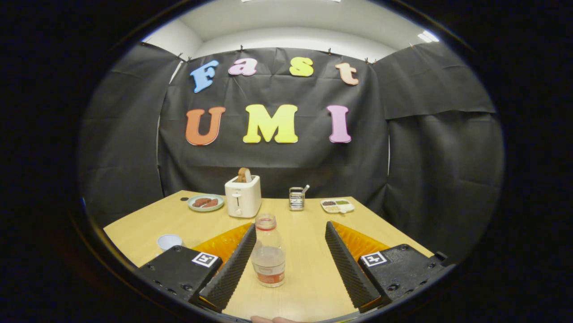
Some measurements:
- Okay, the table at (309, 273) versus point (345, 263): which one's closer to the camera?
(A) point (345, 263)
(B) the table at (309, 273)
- (A) point (345, 263)
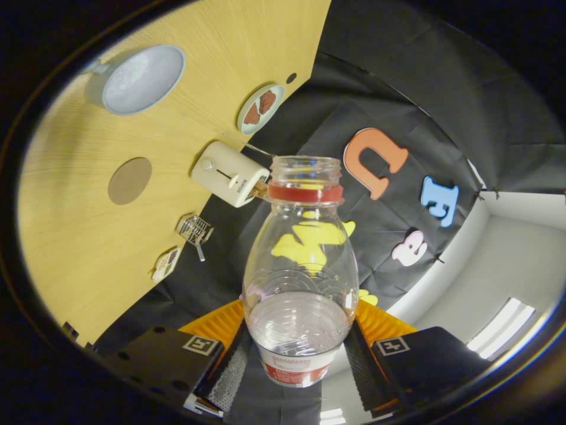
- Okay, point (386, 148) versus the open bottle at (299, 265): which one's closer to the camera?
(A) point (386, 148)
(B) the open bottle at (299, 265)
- (B) the open bottle at (299, 265)
